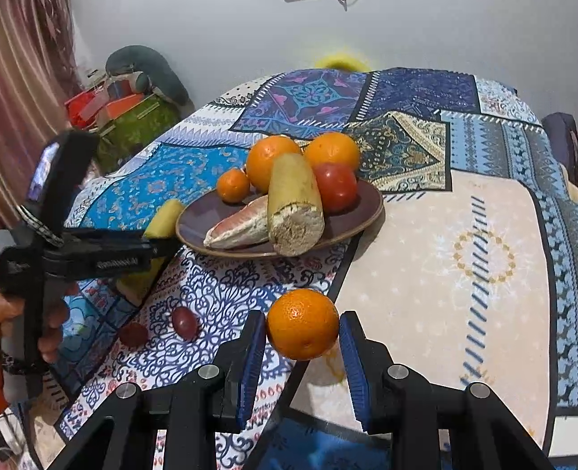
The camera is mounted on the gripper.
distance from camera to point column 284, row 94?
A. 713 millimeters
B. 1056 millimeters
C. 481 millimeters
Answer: C
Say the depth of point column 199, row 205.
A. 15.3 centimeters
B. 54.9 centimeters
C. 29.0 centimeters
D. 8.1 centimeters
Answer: C
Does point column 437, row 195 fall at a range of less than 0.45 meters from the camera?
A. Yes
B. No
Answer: A
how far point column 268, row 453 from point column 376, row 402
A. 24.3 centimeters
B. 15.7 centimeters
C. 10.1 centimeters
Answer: C
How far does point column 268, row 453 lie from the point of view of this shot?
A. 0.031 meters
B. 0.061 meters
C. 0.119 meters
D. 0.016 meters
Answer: C
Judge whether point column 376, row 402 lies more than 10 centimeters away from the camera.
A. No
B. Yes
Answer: A
